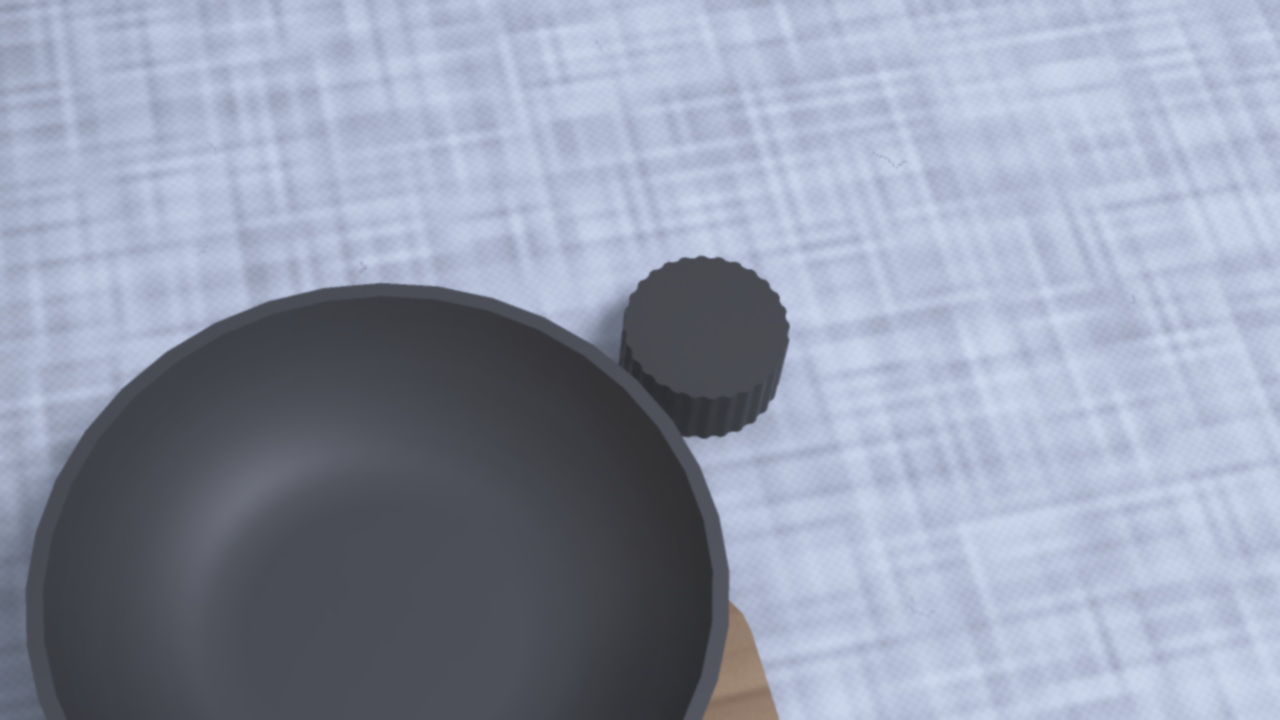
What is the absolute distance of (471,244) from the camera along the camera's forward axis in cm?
47.5

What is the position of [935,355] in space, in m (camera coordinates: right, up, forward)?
(0.061, 0.001, 0.469)

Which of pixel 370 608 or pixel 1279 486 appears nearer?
pixel 370 608

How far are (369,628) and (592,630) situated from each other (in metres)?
0.041

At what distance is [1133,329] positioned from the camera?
0.476 m

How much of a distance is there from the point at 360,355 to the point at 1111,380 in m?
0.154

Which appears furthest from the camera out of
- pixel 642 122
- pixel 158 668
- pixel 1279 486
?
pixel 642 122

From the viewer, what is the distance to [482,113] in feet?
1.614

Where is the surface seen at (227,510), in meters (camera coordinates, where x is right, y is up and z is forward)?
(-0.078, -0.028, 0.430)

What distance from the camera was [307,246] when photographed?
1.547ft

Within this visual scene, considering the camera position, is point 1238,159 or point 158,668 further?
point 1238,159

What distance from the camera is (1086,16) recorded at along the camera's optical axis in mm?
517

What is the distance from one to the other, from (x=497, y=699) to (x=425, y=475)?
0.048 m

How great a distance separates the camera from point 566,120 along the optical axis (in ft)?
1.616

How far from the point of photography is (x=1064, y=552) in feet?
1.470

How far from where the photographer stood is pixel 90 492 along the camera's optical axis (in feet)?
1.353

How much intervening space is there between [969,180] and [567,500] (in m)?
0.122

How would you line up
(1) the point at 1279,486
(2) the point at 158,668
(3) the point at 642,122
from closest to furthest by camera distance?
(2) the point at 158,668 → (1) the point at 1279,486 → (3) the point at 642,122

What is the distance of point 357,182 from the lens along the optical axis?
0.481 meters

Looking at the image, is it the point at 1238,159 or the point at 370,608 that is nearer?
the point at 370,608

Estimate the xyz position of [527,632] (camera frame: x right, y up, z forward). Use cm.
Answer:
(-2.1, -5.1, 42.4)

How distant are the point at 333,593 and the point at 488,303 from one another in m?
0.062
